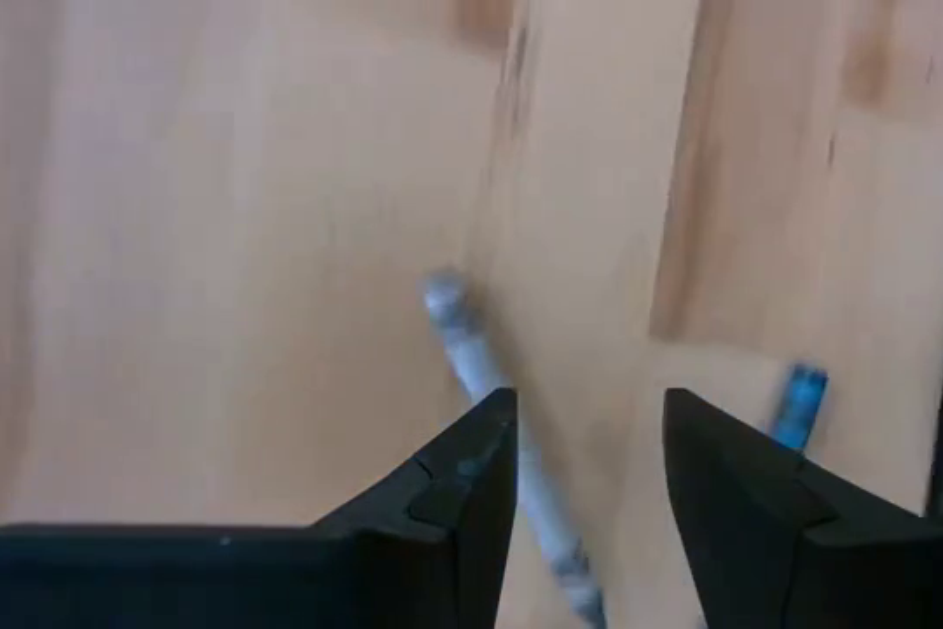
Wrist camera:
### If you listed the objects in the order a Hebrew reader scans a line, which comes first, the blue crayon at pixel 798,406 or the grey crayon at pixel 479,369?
The blue crayon.

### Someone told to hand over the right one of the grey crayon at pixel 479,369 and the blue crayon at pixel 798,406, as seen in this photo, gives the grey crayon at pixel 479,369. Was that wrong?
Yes.

